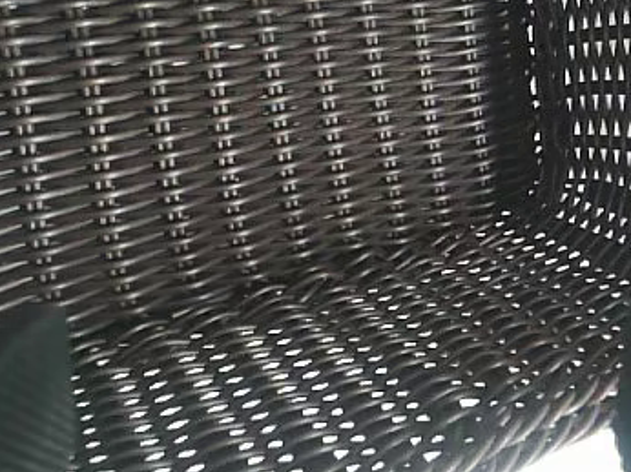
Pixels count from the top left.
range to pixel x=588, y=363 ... 11.6 in
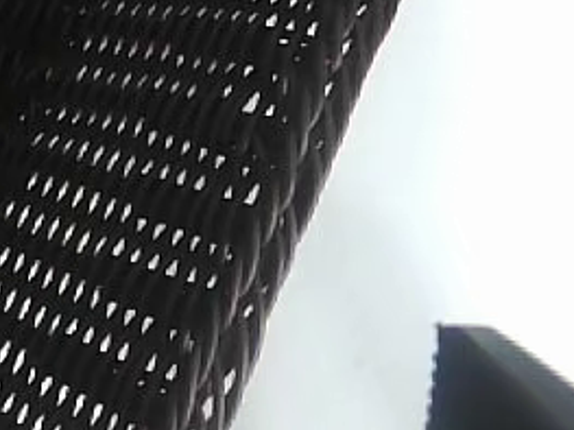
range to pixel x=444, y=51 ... 17.3 in
